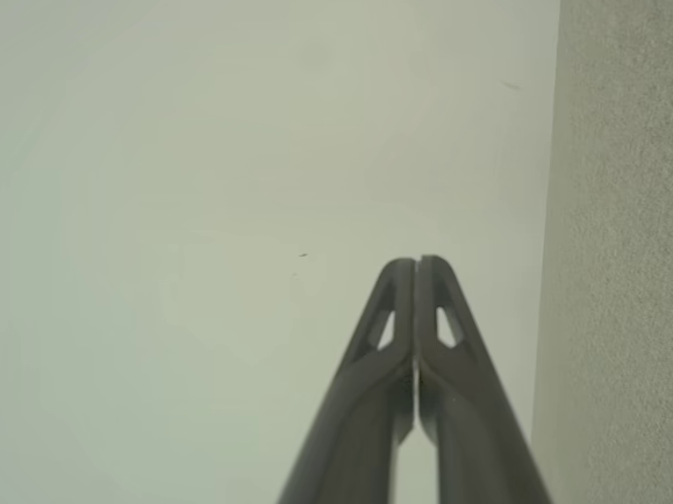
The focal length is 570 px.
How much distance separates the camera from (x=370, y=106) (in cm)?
52.5

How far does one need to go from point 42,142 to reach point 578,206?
17.68 inches

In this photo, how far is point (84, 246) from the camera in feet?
1.91

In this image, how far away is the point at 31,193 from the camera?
556 mm

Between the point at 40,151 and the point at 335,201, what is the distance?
0.26 m

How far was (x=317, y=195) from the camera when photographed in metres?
0.56

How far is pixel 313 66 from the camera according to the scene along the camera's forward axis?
51.6 cm

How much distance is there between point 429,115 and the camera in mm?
526

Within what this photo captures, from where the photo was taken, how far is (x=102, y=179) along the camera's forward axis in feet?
1.81

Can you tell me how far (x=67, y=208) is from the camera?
562 millimetres

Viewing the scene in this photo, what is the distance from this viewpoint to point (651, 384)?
0.24 metres

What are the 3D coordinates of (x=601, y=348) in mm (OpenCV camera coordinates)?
(151, 56, 307)

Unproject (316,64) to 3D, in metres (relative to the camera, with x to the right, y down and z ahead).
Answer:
(-0.016, -0.165, 0.515)

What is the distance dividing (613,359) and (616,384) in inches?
0.55

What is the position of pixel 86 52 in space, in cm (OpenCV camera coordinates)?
(-20.3, -16.5, 51.4)

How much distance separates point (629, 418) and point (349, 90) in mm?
368

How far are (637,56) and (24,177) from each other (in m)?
0.51

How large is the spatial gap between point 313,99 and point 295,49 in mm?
44
